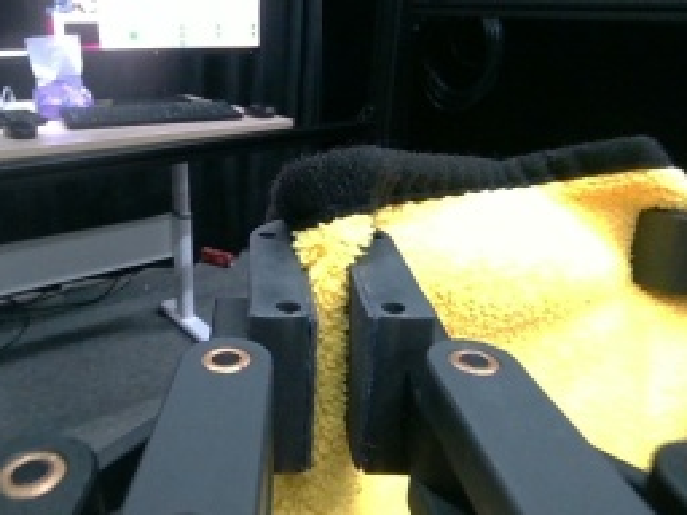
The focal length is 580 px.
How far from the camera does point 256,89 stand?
2.155 m

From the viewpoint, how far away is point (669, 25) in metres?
1.096

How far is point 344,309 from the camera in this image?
94 millimetres

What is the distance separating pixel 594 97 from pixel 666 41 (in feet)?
0.506

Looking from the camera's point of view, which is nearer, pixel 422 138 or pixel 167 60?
pixel 422 138

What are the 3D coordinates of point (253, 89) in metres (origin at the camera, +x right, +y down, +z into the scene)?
(-0.341, -0.633, 2.146)

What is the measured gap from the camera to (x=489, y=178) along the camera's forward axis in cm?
15.4

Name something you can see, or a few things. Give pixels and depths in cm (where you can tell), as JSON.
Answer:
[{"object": "keyboard", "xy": [130, 113], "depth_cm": 132.2}, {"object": "towel", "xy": [551, 277]}]

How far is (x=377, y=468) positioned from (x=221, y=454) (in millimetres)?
35

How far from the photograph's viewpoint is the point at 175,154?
3.670 ft

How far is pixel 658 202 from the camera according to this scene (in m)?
0.181

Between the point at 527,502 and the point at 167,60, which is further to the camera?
the point at 167,60

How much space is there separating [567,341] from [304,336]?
0.333ft

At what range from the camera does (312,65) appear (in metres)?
2.293

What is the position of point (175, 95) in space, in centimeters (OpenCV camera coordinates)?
(-54.4, -52.8, 181.1)

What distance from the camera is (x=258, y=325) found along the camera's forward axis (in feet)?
0.255

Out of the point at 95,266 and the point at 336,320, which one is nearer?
the point at 336,320

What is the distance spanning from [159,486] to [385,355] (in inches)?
1.50
